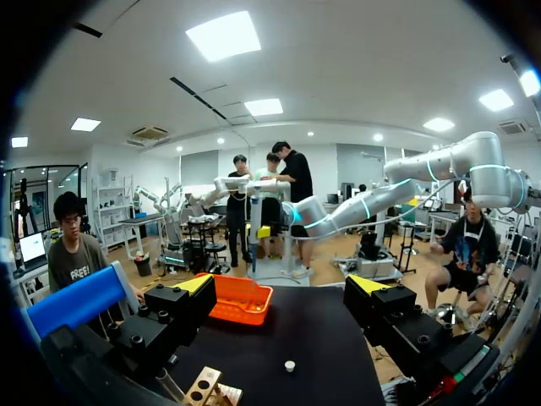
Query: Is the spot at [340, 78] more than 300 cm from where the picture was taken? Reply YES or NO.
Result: NO
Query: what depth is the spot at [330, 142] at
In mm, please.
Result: Its depth is about 5003 mm.
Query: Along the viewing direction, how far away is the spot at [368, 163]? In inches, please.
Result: Looks like 199 in.
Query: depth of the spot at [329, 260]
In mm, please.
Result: Somewhere near 2743 mm.
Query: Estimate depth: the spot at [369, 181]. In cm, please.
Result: It's roughly 510 cm from the lens.
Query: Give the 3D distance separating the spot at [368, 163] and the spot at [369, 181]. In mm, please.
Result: It comes to 571 mm.
